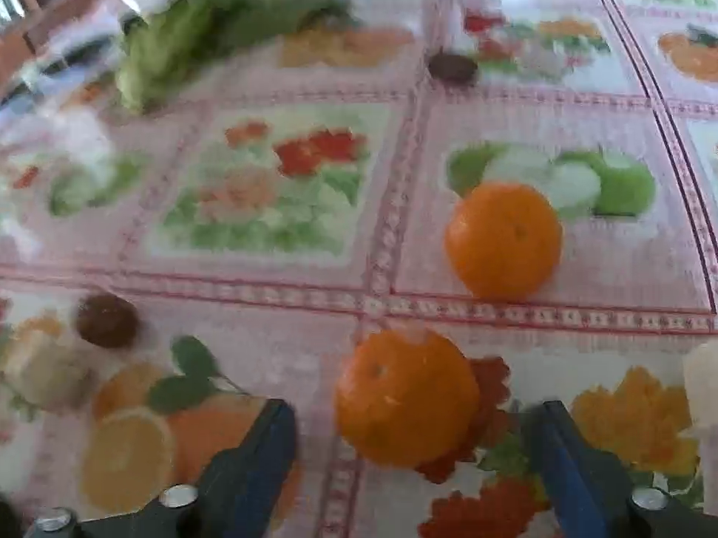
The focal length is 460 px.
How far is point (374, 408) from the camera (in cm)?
10.5
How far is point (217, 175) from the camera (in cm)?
19.4
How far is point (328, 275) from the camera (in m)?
0.157
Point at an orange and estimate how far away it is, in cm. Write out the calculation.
Position in the image: (505, 236)
Endpoints: (496, 299), (510, 182)
Apparent span = √((510 − 496)² + (299 − 182)²) = 118 px
Physical span ≈ 3.5 cm
Depth = focal length × physical span ÷ apparent span = 460 × 3.5 ÷ 118 = 13.6 cm
